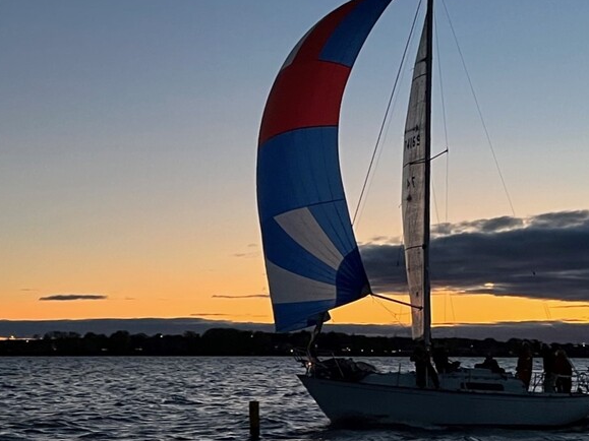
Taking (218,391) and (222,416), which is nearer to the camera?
(222,416)

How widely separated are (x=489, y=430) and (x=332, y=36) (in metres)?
11.7

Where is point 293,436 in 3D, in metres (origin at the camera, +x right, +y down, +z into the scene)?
(-0.03, 6.21, 26.14)

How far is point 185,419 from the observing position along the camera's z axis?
33.0m

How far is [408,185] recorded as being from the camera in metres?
26.5

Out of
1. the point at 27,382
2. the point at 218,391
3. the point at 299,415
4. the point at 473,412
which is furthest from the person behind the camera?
the point at 27,382

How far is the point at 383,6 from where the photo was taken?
85.5 ft

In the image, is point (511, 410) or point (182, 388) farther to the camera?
point (182, 388)

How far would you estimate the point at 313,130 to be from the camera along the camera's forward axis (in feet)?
83.2

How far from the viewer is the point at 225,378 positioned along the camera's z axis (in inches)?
2964

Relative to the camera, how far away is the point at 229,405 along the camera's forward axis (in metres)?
39.9

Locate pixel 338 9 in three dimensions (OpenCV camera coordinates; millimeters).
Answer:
(1253, -6041, 26044)

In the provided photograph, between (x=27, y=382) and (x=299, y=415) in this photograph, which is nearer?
(x=299, y=415)

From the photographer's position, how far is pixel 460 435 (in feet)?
78.2

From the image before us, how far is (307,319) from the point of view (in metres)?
24.9

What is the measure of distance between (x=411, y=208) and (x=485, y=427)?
6450 millimetres

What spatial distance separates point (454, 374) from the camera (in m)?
24.2

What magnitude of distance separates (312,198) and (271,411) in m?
14.1

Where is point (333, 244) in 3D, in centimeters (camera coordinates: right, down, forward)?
(105, 65, 2471)

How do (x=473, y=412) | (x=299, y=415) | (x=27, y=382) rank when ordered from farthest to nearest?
(x=27, y=382), (x=299, y=415), (x=473, y=412)

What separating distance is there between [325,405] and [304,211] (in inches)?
211

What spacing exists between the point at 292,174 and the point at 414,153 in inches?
147

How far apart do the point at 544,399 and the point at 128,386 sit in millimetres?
40617
